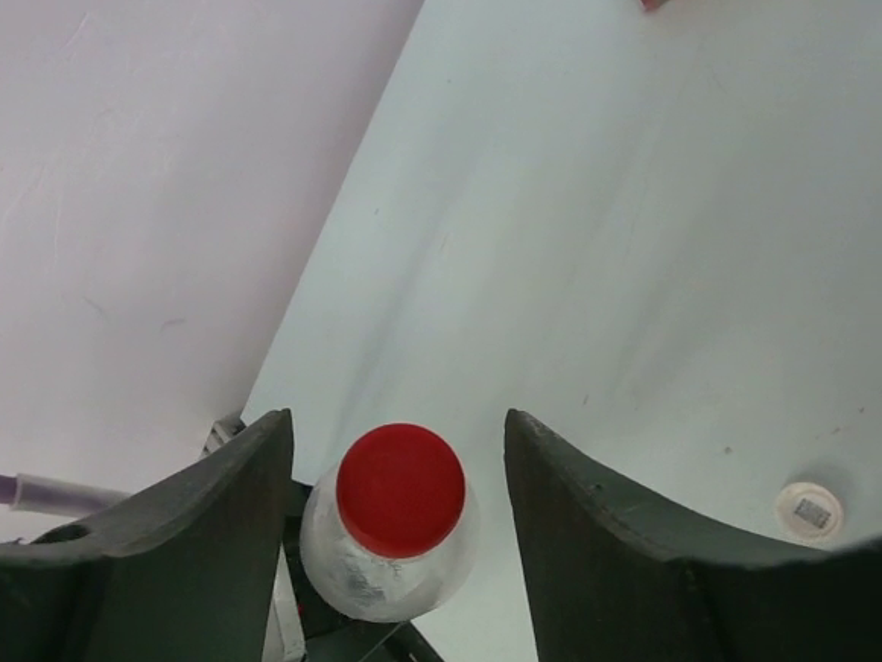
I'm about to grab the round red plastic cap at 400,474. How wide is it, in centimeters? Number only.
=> 3.2
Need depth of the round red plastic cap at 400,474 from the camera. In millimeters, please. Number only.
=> 146
